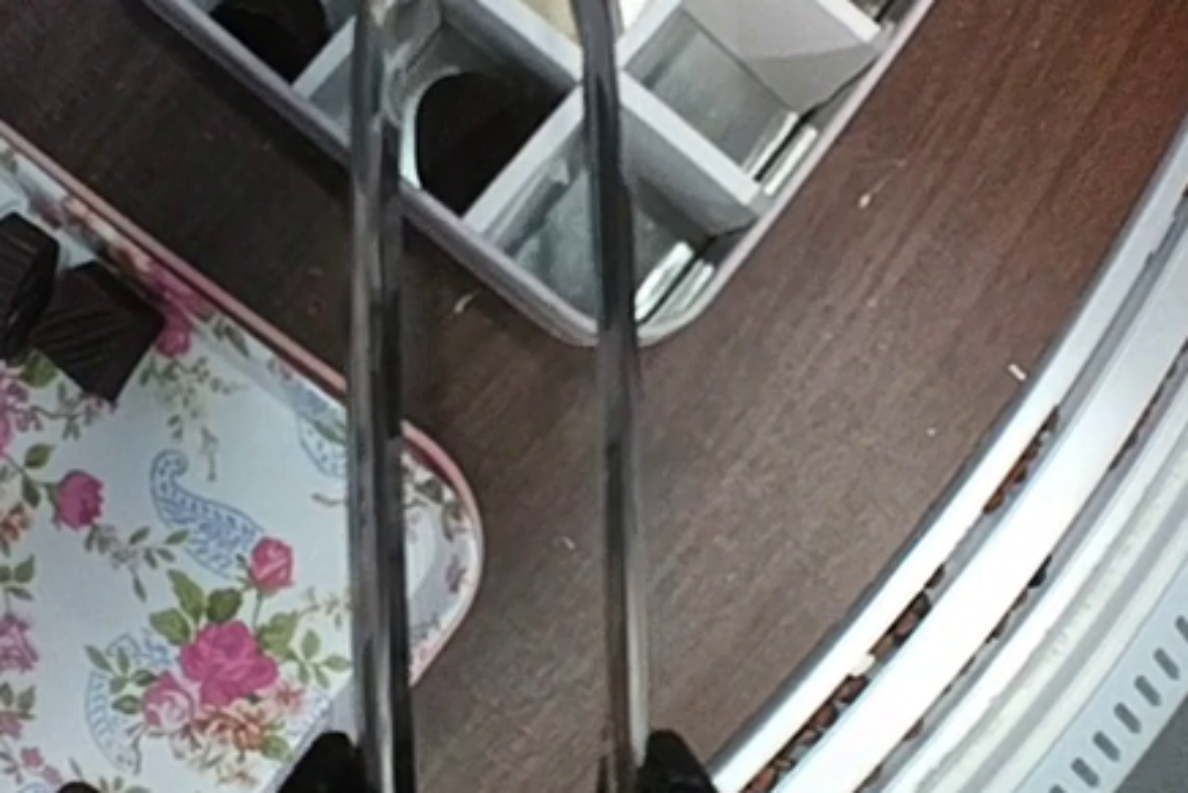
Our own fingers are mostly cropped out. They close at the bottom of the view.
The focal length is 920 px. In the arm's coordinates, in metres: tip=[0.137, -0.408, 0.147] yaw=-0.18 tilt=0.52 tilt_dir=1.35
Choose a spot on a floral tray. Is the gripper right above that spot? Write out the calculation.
Floral tray: at (126, 573)
Where the gripper would land: (484, 571)
Error right in the picture ≈ -0.092 m
Error up in the picture ≈ -0.008 m
Picture right, in the arm's axes = (cos(yaw), sin(yaw)) = (cos(-0.18), sin(-0.18)) = (0.984, -0.179)
Picture up, in the arm's axes = (-sin(yaw), cos(yaw)) = (0.179, 0.984)
Move = error right * picture right + error up * picture up = -0.092 * (0.984, -0.179) + (-0.008) * (0.179, 0.984) = (-0.092, 0.009) m
Goal = tip + move = (0.137, -0.408) + (-0.092, 0.009) = (0.045, -0.399) m
Distance to move = sqrt((-0.092)^2 + 0.009^2) = 0.092 m
Lined up (within 0.02 m)? 0.092 >= 0.02, so no
